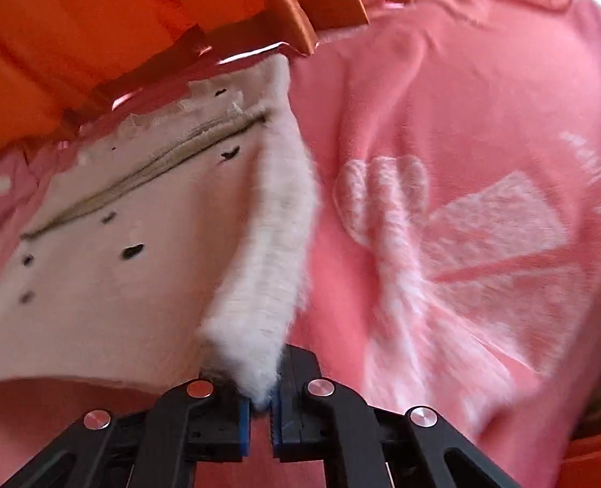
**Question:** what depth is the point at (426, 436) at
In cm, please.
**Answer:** ~6.1 cm.

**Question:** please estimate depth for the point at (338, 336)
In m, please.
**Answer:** ~0.229 m.

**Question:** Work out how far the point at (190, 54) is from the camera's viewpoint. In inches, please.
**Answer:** ~24.1 in.

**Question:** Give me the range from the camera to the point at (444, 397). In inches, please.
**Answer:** ~7.3 in.

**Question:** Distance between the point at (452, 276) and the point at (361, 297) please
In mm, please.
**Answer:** ~73 mm.

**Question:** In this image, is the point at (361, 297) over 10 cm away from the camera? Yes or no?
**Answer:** Yes.

